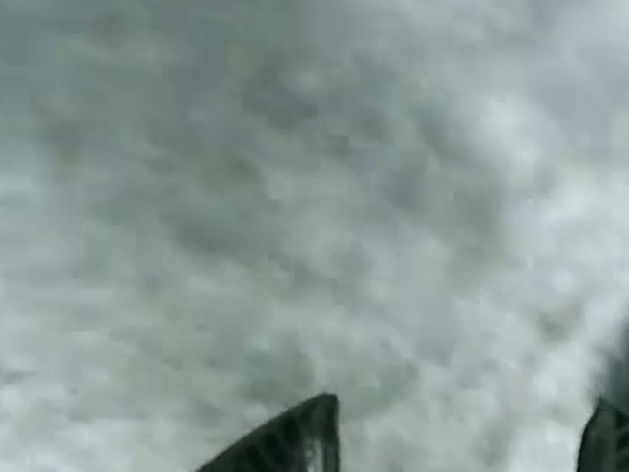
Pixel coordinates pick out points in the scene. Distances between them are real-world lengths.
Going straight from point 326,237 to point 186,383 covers 1.7 inches.
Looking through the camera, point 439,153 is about 5.2 inches away.
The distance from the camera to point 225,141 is 5.3 inches.
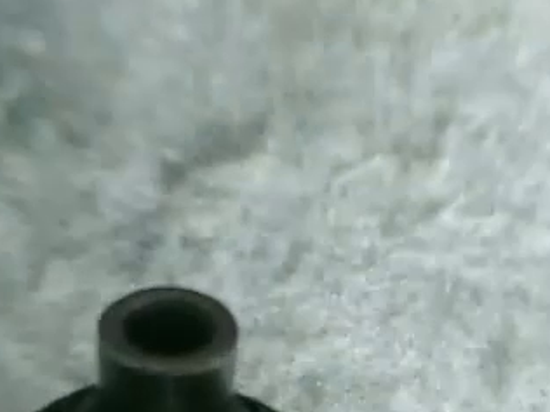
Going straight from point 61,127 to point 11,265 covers 1.4 inches.
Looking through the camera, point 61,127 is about 6.9 inches away.
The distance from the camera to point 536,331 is 7.5 inches.
